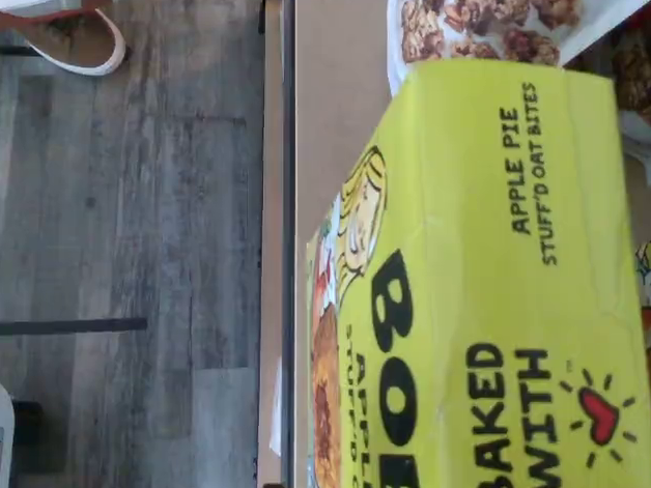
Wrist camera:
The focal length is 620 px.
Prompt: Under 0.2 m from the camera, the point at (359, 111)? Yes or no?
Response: no

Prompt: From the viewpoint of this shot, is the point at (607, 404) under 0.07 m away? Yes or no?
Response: no

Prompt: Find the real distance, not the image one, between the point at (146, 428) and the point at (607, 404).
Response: 0.900 m

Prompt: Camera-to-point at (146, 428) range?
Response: 0.926 m

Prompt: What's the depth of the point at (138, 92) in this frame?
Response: 1.074 m

